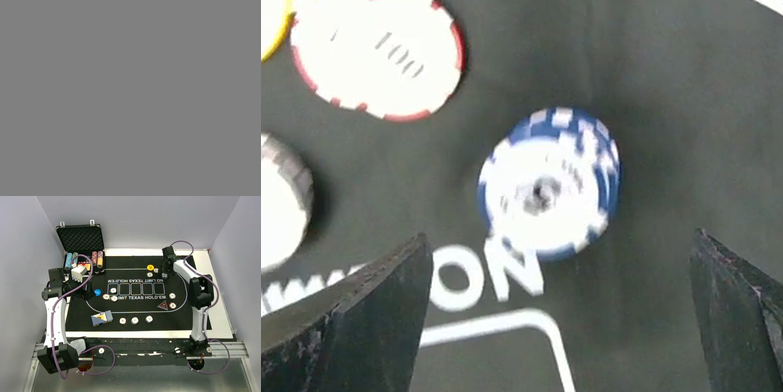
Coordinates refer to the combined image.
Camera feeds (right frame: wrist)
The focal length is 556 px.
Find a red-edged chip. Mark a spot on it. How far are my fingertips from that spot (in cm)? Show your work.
Where the fingertips would meet: at (559, 249), depth ~ 14.9 cm
Red-edged chip: at (378, 50), depth ~ 17.9 cm
Ahead = object depth - fingertip depth = 17.9 - 14.9 = 3.0 cm
Right of the fingertips ~ -6.0 cm
Down from the fingertips ~ -6.1 cm
Distance = sqrt(ahead**2 + right**2 + down**2) = sqrt(3.0**2 + (-6.0)**2 + (-6.1)**2) = 9.1 cm
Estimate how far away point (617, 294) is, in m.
0.208
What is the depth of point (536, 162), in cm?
17.0
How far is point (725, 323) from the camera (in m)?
0.117
